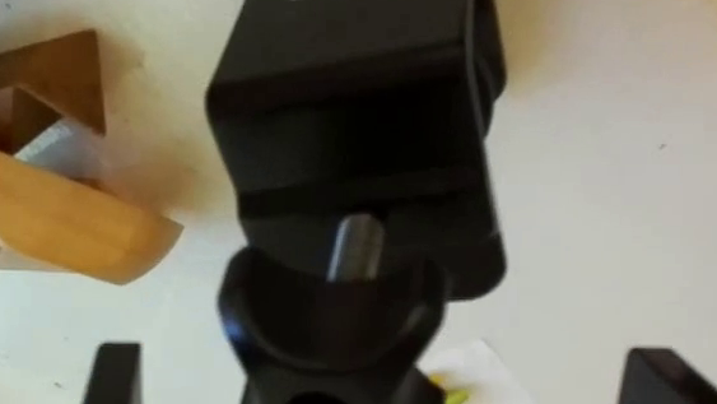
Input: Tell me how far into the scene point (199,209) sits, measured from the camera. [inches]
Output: 10.9 inches
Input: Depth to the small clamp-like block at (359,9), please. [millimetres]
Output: 177 millimetres
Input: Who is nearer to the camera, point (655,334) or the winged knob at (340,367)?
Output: the winged knob at (340,367)
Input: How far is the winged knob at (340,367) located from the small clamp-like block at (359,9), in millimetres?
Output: 73 millimetres
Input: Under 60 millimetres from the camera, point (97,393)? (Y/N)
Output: N
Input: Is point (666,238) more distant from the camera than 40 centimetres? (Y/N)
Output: N
